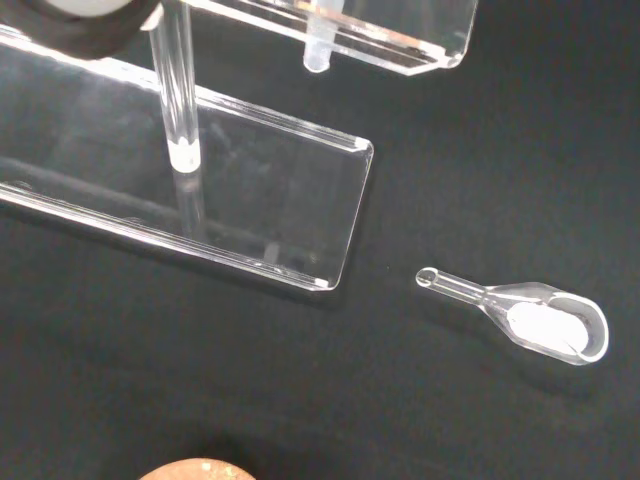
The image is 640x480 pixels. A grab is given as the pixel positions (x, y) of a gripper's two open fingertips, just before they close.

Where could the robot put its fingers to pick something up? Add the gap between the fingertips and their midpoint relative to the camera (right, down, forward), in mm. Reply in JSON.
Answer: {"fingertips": [[493, 262], [619, 366]], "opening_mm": 86, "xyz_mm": [128, 40, 339]}

